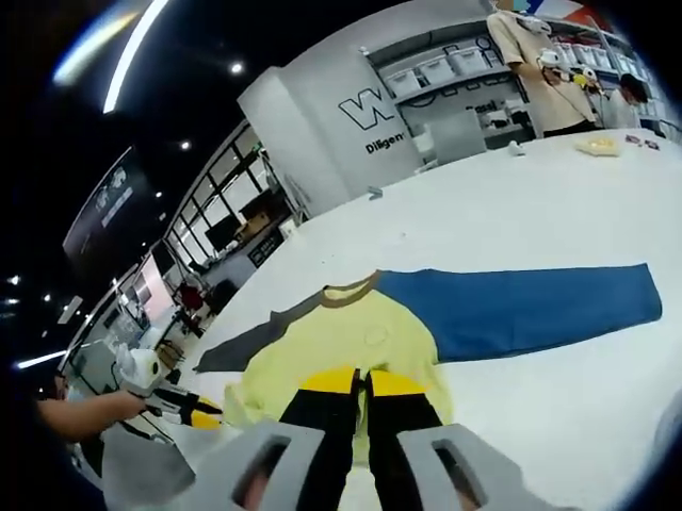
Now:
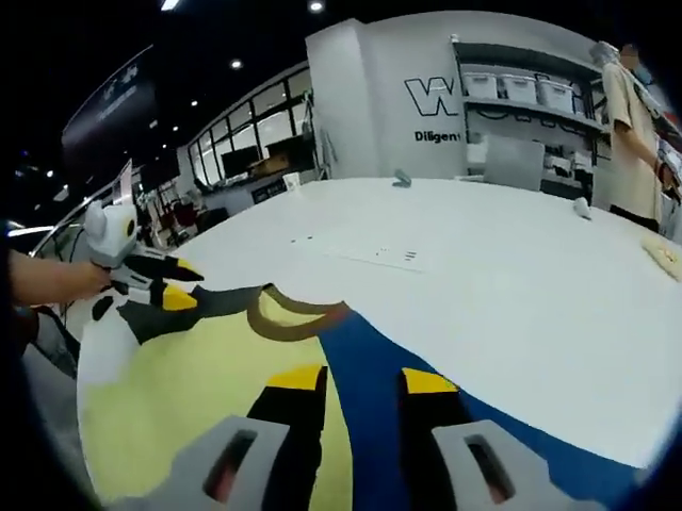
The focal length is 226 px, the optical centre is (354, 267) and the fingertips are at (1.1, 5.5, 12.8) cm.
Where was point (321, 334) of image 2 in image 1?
[374, 286]
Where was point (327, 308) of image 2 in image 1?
[369, 277]
